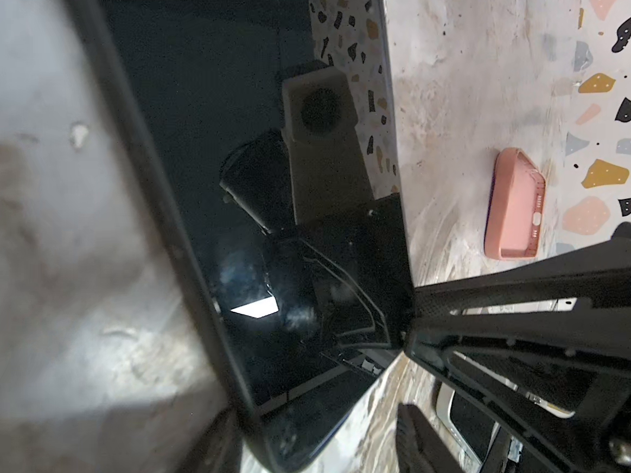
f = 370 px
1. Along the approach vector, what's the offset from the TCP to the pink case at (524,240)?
~23.6 centimetres.
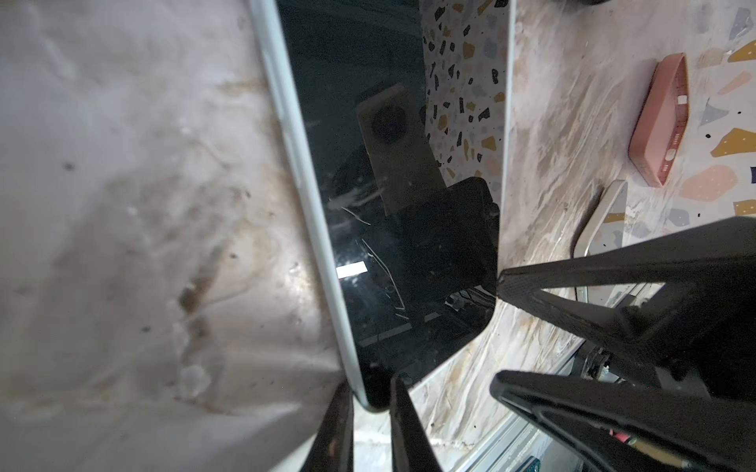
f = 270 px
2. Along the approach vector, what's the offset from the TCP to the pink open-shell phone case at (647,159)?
~16.8 centimetres.
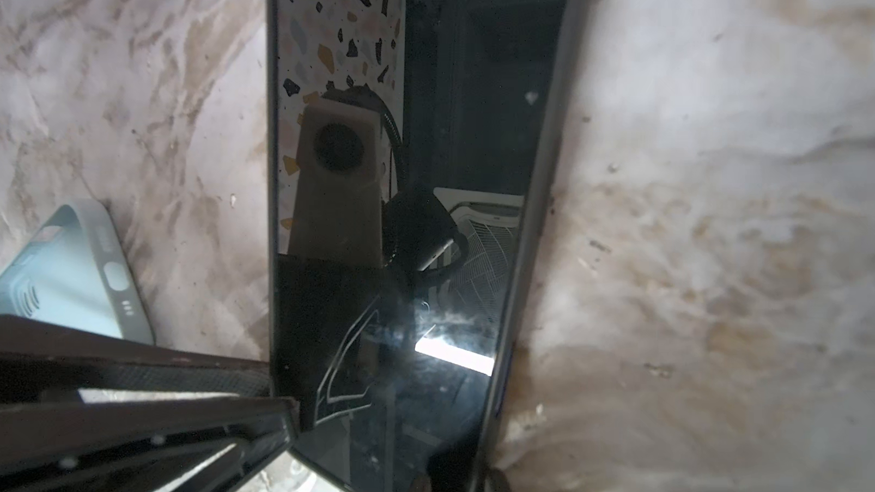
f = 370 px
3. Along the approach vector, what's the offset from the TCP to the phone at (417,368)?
~1.5 centimetres.
